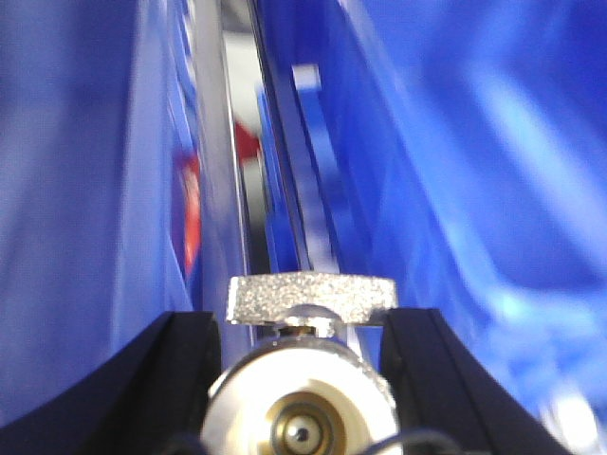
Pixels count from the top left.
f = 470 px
**Which has the larger distance to the camera, the metal valve near 301,408 or the point at 156,275?**
point at 156,275

**Along the viewing direction, how far away is the point at 29,161 (millimeters)? Number only.**
455

**Along the viewing direction, how far away is the point at 29,109 (millimeters)? Number only.**
494

**Estimate depth: the point at 569,315. (Unit: millimeters) Number only.**
194

**how far is it the metal valve near 301,408 to the point at 156,275
(Unit: millimeters) Number only.**
121

**Is the point at 543,271 less than 200 mm out from the lens? Return a boolean.**
false

**How much distance separates the camera from the point at 404,369 (millimeters)? Number only.**
88

